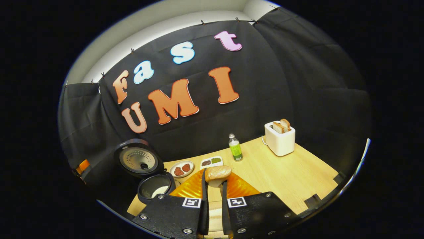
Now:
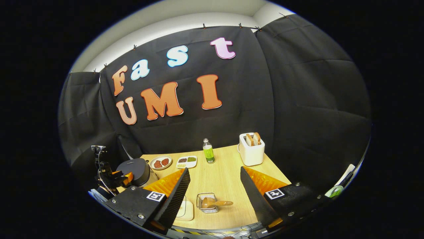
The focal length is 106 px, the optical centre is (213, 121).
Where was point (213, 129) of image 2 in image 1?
[234, 124]
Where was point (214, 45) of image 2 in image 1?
[219, 38]
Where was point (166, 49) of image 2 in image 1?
[169, 47]
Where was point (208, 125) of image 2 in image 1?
[227, 121]
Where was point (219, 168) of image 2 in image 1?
[250, 164]
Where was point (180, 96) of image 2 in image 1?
[192, 93]
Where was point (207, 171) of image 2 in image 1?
[238, 170]
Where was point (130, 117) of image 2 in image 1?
[138, 124]
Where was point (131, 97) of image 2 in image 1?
[137, 103]
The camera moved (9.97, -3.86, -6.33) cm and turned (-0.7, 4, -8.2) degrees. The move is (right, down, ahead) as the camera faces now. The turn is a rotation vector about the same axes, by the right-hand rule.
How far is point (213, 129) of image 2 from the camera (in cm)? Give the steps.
In image 1: (234, 124)
Lens distortion: small
Without the rotation = (234, 124) rotated by (0.7, -4, 8.2) degrees = (226, 125)
Shift in x = 226 − 213 = 13 px
Pixels from centre = 226 − 213 = 13 px
Depth = (focal length × move right − pixels from centre × move ahead) / shift = (106 × 9.97 − 13 × (-6.33)) / 13 = (1056.82 − (-82.29)) / 13 = 1139.11 / 13 = 87.6 cm
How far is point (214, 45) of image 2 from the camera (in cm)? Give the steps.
In image 1: (219, 38)
Lens distortion: too large to triangulate
Depth by eye ≈ 67.0 cm
